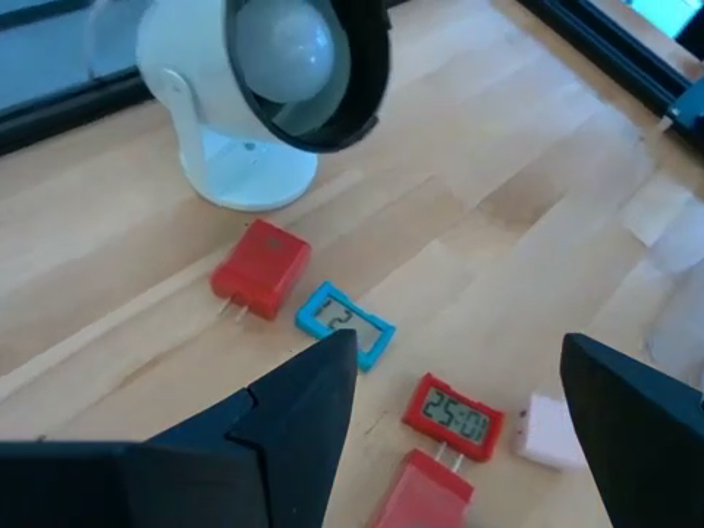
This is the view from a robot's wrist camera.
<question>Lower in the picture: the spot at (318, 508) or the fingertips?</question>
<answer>the spot at (318, 508)</answer>
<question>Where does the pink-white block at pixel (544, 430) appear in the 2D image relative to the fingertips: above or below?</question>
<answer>below</answer>
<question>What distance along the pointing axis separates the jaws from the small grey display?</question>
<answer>0.172 meters</answer>
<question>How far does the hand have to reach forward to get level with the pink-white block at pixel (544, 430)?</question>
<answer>0.166 meters</answer>
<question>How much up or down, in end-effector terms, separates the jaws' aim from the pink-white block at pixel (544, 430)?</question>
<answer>down: 0.155 meters</answer>
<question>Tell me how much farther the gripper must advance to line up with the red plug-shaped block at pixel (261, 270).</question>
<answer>0.200 meters</answer>
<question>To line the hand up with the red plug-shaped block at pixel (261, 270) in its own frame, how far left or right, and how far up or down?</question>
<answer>left: 0.112 meters and down: 0.054 meters</answer>
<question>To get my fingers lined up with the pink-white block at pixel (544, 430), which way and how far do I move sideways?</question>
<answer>right: 0.077 meters</answer>
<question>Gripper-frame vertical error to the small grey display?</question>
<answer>down: 0.147 meters</answer>
